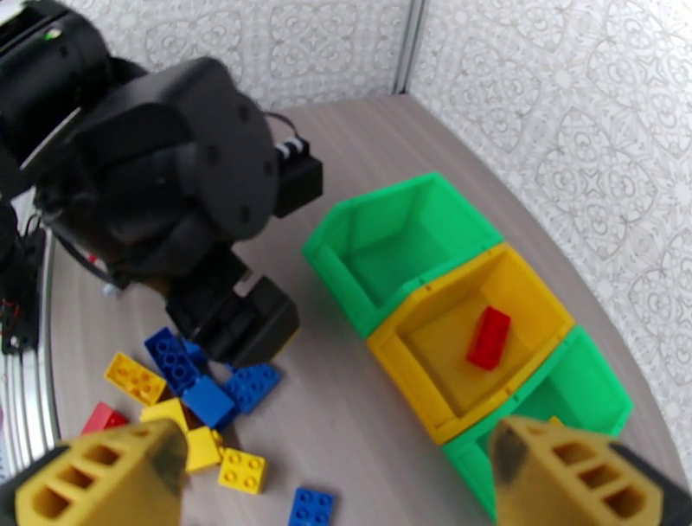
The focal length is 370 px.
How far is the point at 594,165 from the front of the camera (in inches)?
16.20

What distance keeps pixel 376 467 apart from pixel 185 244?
0.266m

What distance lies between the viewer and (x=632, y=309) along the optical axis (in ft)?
1.318

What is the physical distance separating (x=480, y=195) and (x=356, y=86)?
0.390 meters

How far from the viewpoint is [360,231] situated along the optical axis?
1.333 feet

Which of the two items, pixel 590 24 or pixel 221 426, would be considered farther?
pixel 590 24

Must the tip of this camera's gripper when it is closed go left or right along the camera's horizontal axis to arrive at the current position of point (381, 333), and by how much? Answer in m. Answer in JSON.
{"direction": "right", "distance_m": 0.032}

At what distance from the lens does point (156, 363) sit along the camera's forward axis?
296mm

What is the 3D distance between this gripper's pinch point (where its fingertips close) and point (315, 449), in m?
0.233

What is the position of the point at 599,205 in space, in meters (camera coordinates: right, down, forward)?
(0.378, -0.091, 0.425)

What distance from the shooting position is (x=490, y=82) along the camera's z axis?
0.540 m

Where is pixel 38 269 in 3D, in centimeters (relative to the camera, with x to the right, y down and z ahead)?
(-39.8, 0.3, 33.5)

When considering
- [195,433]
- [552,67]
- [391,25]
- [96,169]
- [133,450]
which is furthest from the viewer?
[391,25]

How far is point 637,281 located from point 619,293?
0.041 m

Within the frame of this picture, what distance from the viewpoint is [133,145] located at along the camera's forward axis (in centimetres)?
10.0

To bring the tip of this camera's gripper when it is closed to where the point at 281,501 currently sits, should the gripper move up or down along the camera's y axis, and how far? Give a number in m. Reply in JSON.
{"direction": "down", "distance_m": 0.152}

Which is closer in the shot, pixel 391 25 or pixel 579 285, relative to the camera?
pixel 579 285

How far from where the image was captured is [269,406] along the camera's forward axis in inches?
12.24

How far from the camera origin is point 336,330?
0.367m

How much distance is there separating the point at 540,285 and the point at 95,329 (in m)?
0.481

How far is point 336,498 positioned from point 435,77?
2.433 ft

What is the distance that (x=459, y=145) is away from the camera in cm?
60.9

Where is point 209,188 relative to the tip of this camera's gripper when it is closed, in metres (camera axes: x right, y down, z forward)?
(-0.044, -0.074, 0.017)

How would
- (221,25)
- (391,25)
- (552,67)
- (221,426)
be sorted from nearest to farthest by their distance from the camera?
(221,426) < (552,67) < (221,25) < (391,25)

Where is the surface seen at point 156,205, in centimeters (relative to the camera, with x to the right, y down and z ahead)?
(-6.3, -2.1, 10.9)

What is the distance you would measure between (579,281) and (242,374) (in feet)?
1.554

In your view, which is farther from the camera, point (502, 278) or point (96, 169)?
point (502, 278)
